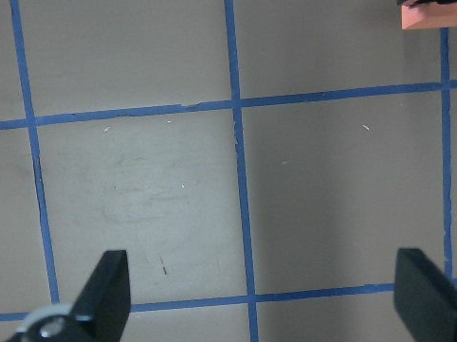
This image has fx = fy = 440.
Q: Looking at the image, is the orange block seen at [429, 14] situated on the gripper's left or right?
[a] right
[b] left
A: a
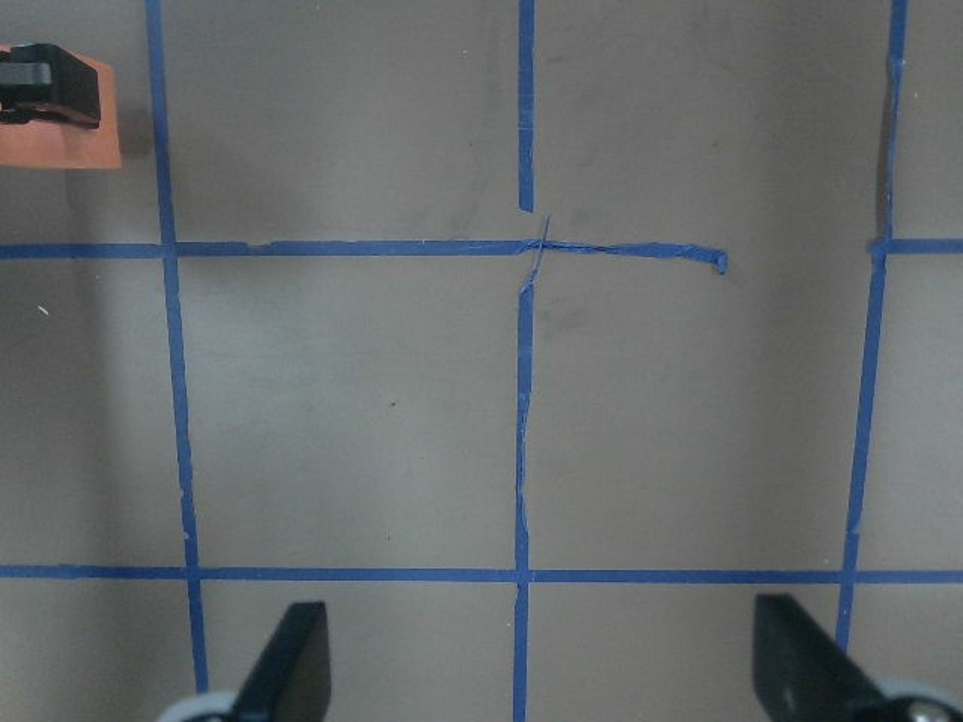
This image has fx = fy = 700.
Q: Looking at the image, is the orange block situated on the gripper's left or right?
[a] left
[b] right
A: a
